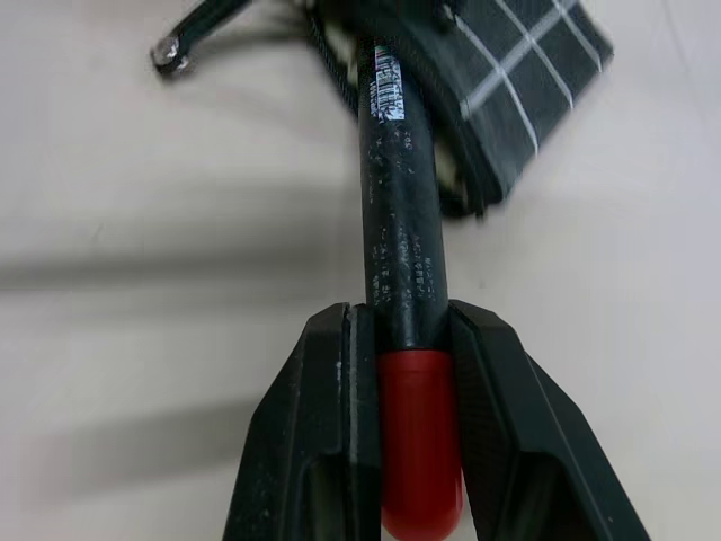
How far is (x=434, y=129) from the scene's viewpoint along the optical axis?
0.13m

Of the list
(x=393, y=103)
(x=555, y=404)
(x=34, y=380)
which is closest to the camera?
(x=555, y=404)

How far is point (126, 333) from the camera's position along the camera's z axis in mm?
96

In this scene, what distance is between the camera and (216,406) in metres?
0.10

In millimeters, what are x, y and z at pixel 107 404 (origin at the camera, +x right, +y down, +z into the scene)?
(-51, 28, 91)

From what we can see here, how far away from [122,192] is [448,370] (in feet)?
0.27

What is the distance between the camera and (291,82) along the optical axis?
0.13 meters

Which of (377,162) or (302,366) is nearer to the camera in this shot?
(302,366)

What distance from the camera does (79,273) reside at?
9.4cm

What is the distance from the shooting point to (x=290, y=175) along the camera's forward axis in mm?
120

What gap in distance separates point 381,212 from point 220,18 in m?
0.07

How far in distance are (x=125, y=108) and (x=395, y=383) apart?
0.09 m

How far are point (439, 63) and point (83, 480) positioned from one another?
0.13 meters

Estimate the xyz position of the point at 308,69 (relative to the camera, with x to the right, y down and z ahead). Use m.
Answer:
(-0.014, -0.059, 0.129)

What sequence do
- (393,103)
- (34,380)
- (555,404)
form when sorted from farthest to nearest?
(393,103)
(34,380)
(555,404)

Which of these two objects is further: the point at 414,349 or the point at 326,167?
the point at 326,167

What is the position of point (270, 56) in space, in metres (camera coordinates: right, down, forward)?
(-0.024, -0.060, 0.125)

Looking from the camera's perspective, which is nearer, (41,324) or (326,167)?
(41,324)

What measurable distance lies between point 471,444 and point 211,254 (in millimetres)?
71

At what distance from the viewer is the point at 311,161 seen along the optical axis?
0.404 feet

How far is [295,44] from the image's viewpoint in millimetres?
130

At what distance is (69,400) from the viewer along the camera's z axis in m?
0.09

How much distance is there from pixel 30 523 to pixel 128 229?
0.06 m
